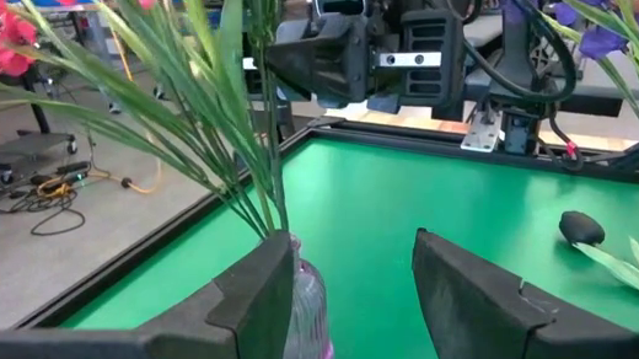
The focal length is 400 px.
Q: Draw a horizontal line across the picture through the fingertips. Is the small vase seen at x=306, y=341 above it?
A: No.
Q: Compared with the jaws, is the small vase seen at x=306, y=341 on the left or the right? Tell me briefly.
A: Left.
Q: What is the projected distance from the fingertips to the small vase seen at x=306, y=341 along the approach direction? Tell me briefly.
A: Roughly 5.0 inches.
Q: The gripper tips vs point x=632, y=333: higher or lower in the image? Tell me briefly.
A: In the image, the gripper tips appear higher than point x=632, y=333.
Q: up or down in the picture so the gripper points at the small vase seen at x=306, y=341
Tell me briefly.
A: Down, in the camera frame.
